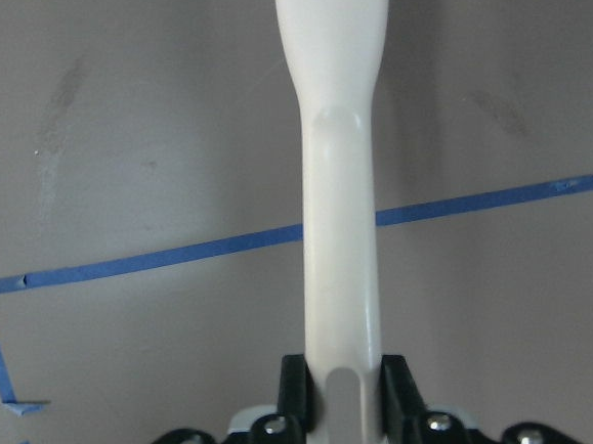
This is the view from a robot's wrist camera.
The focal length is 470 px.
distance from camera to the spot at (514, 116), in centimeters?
27.7 centimeters.
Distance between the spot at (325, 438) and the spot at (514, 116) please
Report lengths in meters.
0.223 meters.
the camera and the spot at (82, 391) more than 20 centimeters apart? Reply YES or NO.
YES.
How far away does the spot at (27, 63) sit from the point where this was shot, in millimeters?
282 millimeters.
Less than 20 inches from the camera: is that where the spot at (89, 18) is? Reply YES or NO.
YES.
